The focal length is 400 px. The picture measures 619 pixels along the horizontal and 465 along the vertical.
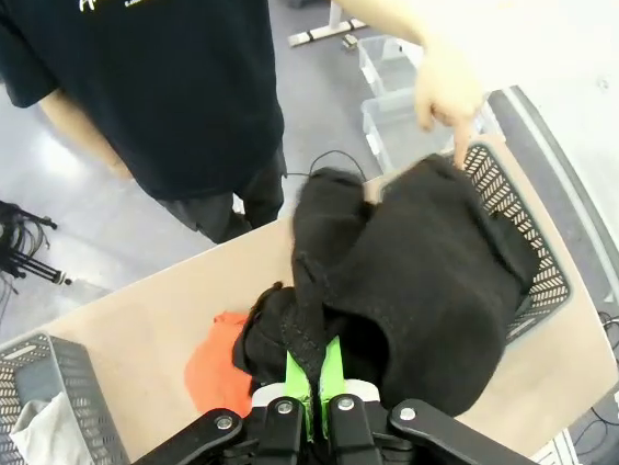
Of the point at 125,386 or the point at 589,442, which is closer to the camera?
the point at 125,386

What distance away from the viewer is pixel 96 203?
1.668 meters

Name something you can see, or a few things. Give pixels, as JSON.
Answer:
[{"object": "black cloth", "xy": [422, 290]}]

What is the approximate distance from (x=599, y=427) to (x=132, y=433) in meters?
1.894

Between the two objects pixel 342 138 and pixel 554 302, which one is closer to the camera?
pixel 554 302

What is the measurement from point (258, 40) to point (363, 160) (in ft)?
4.034

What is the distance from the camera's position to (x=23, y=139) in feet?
5.943

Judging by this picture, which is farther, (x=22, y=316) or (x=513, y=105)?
(x=513, y=105)

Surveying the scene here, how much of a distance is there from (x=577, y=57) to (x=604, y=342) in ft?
2.501

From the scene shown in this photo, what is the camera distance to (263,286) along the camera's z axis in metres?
0.659

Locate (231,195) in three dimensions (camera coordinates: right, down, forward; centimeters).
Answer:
(-18.9, -8.9, 94.7)

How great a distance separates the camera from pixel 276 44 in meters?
1.958

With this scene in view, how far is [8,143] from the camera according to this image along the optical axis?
1.809 metres

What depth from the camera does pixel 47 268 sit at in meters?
1.398

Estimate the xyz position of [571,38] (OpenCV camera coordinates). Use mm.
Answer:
(761, -566, 872)

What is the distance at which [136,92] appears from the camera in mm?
485

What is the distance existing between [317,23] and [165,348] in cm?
196.1

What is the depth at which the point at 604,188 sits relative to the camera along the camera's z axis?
1490 mm
